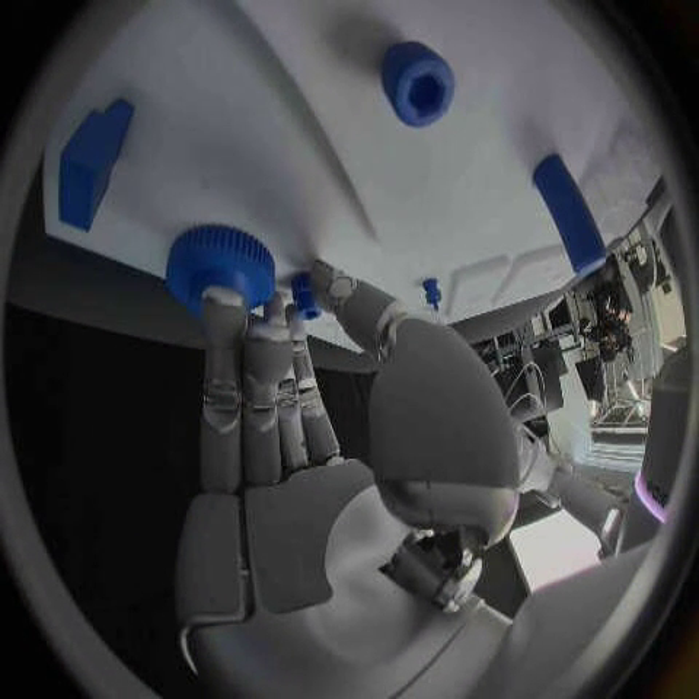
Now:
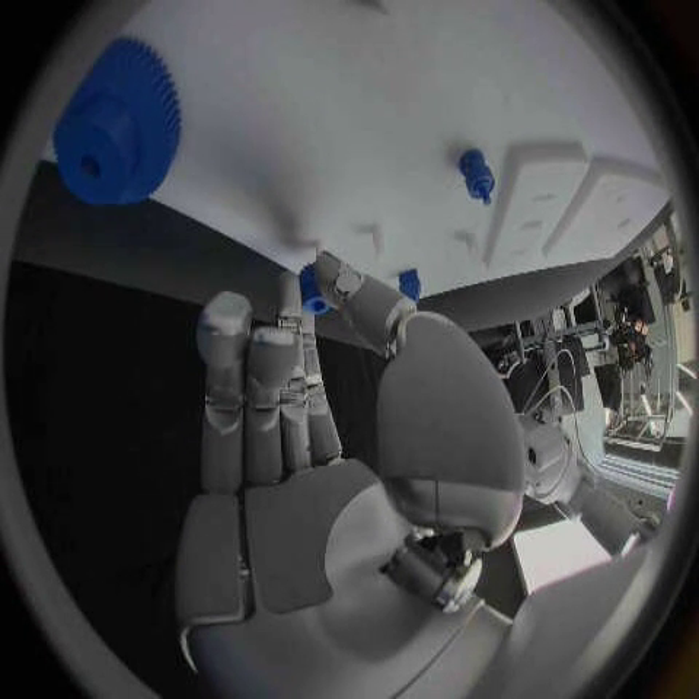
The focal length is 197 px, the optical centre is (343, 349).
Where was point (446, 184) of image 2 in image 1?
[415, 291]
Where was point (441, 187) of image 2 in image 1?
[412, 292]
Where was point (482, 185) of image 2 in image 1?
[435, 299]
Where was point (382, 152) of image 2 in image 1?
[378, 285]
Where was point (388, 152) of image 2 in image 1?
[381, 285]
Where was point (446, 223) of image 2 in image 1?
[416, 305]
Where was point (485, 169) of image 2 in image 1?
[437, 289]
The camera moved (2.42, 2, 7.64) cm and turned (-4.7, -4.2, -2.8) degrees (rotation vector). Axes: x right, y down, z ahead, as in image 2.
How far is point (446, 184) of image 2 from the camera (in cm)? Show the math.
Match in image 1: (415, 291)
Lens distortion: too large to triangulate
Depth ≈ 8.4 cm
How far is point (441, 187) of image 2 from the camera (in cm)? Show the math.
Match in image 1: (412, 292)
Lens distortion: too large to triangulate
Depth ≈ 8.6 cm
